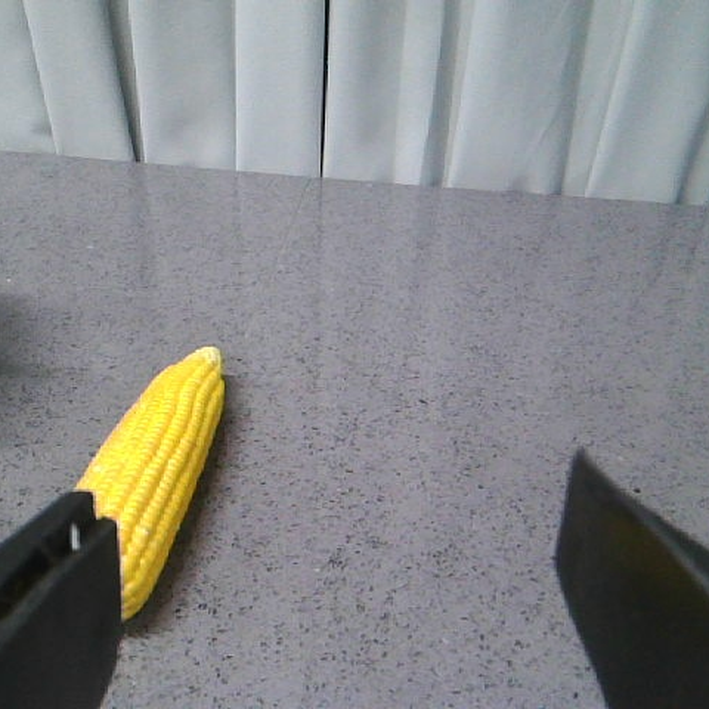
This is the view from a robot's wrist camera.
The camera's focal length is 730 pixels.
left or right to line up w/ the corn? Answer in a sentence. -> To bring the tool in line with the corn, nudge it left.
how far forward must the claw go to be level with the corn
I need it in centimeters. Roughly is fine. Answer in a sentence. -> The axial distance from the jaws to the corn is 19 centimeters.
